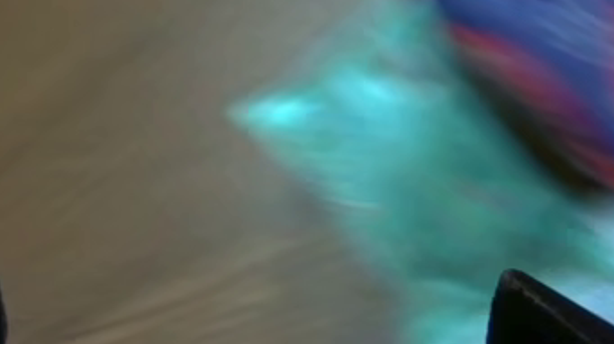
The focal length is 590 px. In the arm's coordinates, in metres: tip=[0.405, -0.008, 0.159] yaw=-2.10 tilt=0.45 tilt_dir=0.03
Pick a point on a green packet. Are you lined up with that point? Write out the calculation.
Green packet: at (375, 121)
Spot straight below the gripper: (339, 151)
Gap right in the image ≈ 0.015 m
Gap up in the image ≈ 0.014 m
Image right, in the arm's axes = (cos(yaw), sin(yaw)) = (cos(-2.10), sin(-2.10)) = (-0.505, -0.863)
Image up, in the arm's axes = (-sin(yaw), cos(yaw)) = (0.863, -0.505)
Move = gap right · image right + gap up · image up = 0.015 · (-0.505, -0.863) + 0.014 · (0.863, -0.505) = (0.005, -0.020) m
New position = tip + move = (0.405, -0.008) + (0.005, -0.020) = (0.410, -0.028) m
Distance to move = √(0.005² + (-0.020)²) = 0.021 m
Lined up (within 0.02 m)? 0.021 ≥ 0.02, so no
